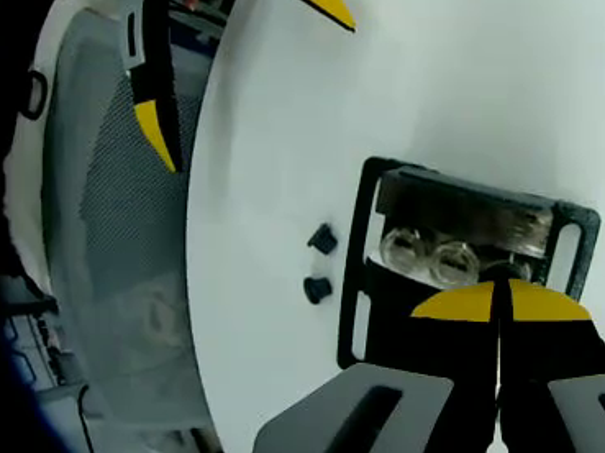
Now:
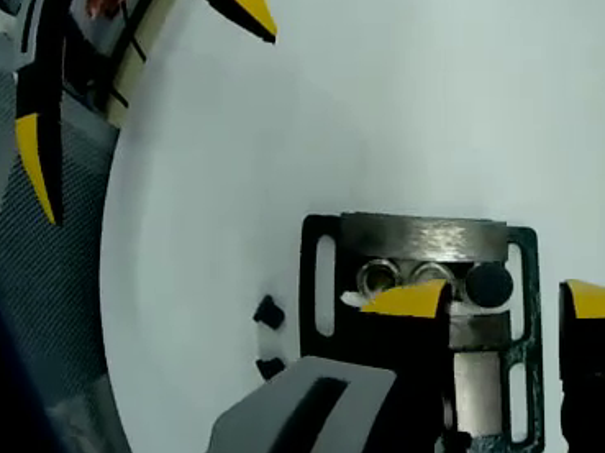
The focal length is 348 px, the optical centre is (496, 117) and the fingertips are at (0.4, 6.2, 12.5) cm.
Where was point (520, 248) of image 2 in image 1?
[580, 228]
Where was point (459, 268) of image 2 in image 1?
[487, 251]
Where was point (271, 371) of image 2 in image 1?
[317, 291]
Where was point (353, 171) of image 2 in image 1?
[423, 125]
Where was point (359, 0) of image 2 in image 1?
out of view
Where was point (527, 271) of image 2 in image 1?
[578, 256]
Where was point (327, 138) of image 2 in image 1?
[400, 85]
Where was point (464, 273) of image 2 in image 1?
[494, 260]
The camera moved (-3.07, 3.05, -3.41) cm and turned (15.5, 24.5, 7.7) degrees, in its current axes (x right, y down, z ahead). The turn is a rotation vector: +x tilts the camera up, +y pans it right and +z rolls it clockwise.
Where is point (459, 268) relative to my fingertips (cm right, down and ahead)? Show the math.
Same point in image 1: (487, 251)
Lens distortion: small
With the camera's turn undone = (487, 251) rotated by (-15.5, -24.5, -7.7) degrees = (342, 412)
Shift in y = 412 - 268 = 144 px
Pixels from centre = 412 - 117 = 295 px
Depth = (focal length * move down - pixels from centre * move ahead) / shift = (348 * 3.05 - 295 * (-3.41)) / 144 = (1061.4 - (-1005.95)) / 144 = 2067.35 / 144 = 14.4 cm
Right of the camera ≈ -1.6 cm
Down from the camera ≈ 6.7 cm
Offset = (right, down, depth) - fingertips = (-1.6, 6.7, 14.4) - (0.4, 6.2, 12.5) = (-2.0, 0.5, 1.9) cm
Is that point where the fingertips would close? no
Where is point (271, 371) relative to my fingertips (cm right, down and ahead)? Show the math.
Same point in image 1: (317, 291)
Lens distortion: too large to triangulate
Depth by eye ≈ 11.9 cm
Right of the camera ≈ -12.1 cm
Down from the camera ≈ 13.7 cm
Offset = (right, down, depth) - fingertips = (-12.1, 13.7, 11.9) - (0.4, 6.2, 12.5) = (-12.5, 7.5, -0.6) cm
Is that point where the fingertips would close? no
